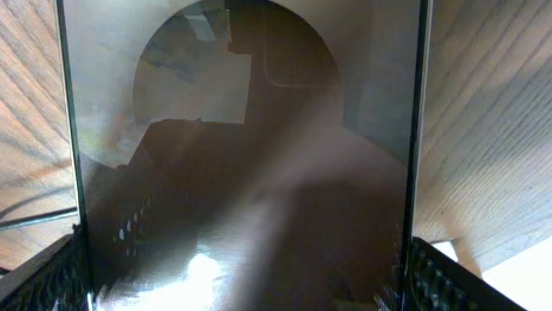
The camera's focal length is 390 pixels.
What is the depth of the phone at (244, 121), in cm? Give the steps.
Actual span: about 8.1 cm
Edges: (70, 121), (419, 121)
Span in the image = 419 - 70 = 349 px
Distance from the camera = focal length * actual span / span in the image = 390 * 8.1 / 349 = 9.1 cm
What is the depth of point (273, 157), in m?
0.09
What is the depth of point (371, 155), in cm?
8.7
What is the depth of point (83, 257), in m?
0.10
